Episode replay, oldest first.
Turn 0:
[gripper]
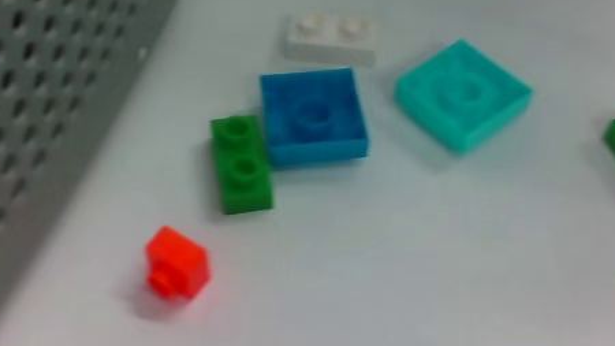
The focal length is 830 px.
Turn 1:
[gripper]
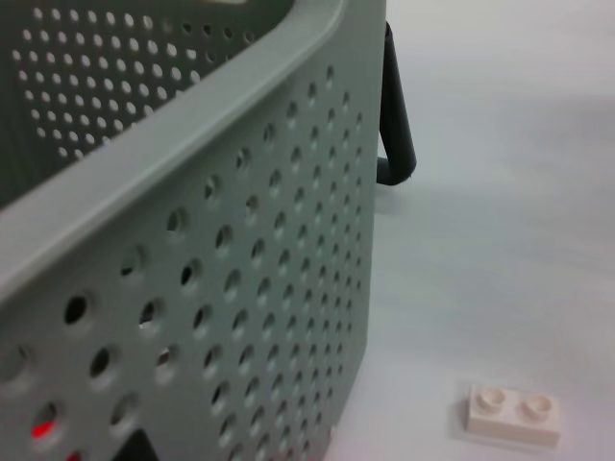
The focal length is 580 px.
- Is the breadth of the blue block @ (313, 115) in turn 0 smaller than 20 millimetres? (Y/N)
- N.
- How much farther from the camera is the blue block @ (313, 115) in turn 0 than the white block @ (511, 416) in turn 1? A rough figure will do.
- 60 millimetres.
